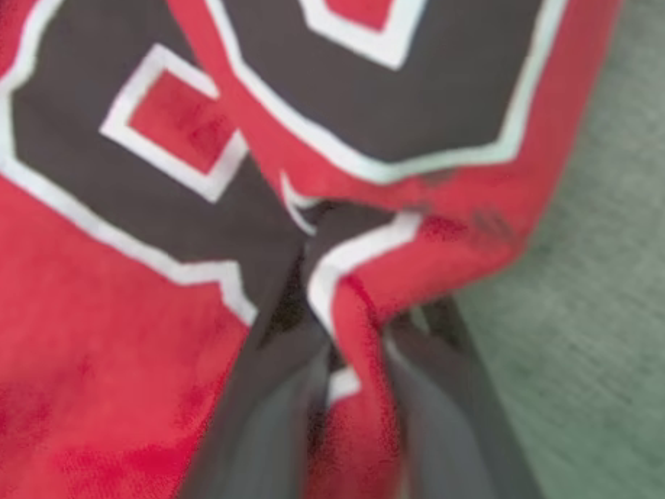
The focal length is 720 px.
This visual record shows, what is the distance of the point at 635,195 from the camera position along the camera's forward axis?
10.2cm

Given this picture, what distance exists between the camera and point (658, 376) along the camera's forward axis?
101 mm

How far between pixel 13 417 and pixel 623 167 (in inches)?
4.24

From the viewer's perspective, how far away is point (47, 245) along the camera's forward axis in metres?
0.12

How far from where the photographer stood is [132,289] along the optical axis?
0.385 feet

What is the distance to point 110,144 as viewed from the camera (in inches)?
4.50

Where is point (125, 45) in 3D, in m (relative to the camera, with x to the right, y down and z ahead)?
(-0.033, -0.033, 0.113)

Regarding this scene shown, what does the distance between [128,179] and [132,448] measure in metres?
0.04

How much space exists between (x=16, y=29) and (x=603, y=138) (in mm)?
103

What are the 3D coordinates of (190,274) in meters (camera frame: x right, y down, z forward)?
(-0.022, 0.004, 0.113)

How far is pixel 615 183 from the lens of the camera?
10.3 cm

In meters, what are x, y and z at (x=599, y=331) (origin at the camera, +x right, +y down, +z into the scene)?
(0.039, 0.012, 0.103)

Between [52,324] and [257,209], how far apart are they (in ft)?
0.14

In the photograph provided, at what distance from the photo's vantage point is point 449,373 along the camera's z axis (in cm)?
7.7

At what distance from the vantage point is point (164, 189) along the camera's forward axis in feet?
0.37

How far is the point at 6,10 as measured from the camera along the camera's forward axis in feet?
0.43
